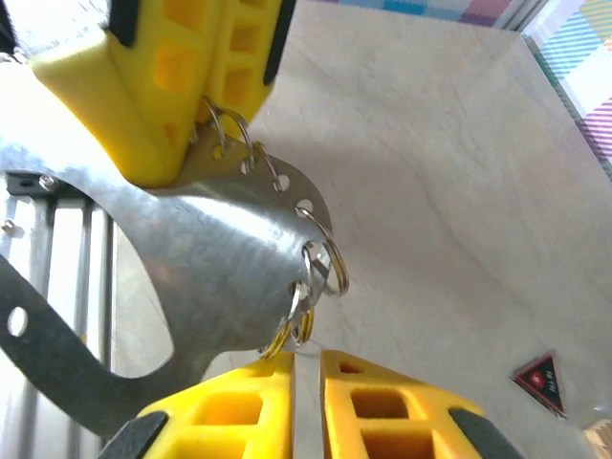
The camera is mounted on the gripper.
depth of the spot at pixel 78,383 ... 3.8 inches
distance from camera to the spot at pixel 454,334 ... 15.3 inches
the spot at pixel 358,167 depth (from camera) ... 18.0 inches
the spot at pixel 268,139 distance to camera ... 17.4 inches
the spot at pixel 62,251 distance to camera ... 12.8 inches
the spot at pixel 207,152 camera distance ... 3.7 inches
depth at the spot at pixel 111,52 ... 2.8 inches
the spot at pixel 358,167 to the spot at pixel 454,334 straight line ... 8.5 inches
